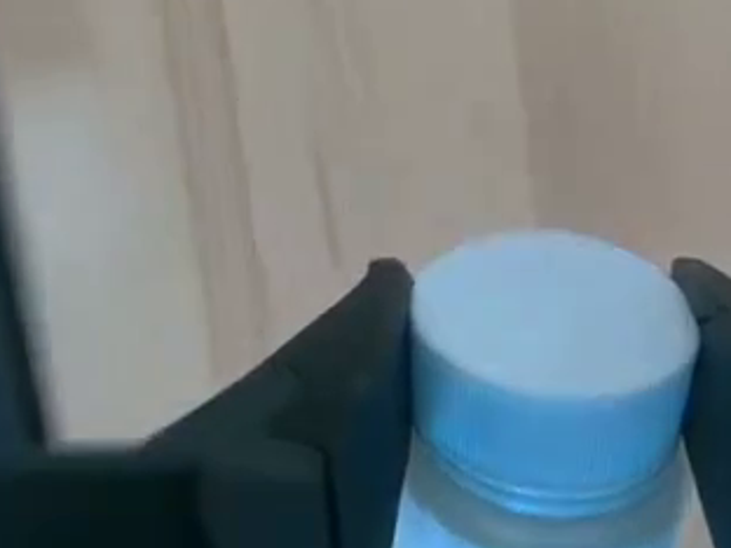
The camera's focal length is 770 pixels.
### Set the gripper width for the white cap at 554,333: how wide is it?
3.0 centimetres

